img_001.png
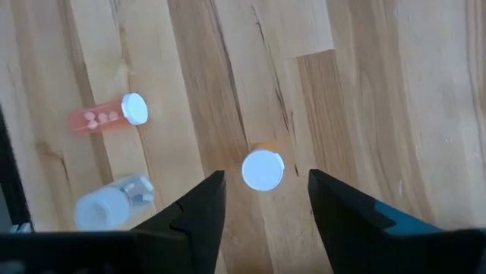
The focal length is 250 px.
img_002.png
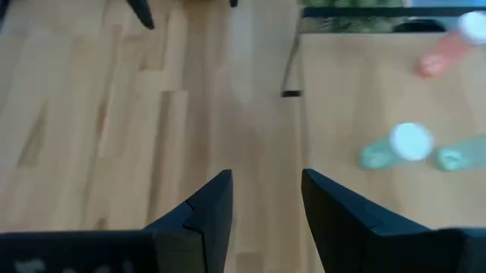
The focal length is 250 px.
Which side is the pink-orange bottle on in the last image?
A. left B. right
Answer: B
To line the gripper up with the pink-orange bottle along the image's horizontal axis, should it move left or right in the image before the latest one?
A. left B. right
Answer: A
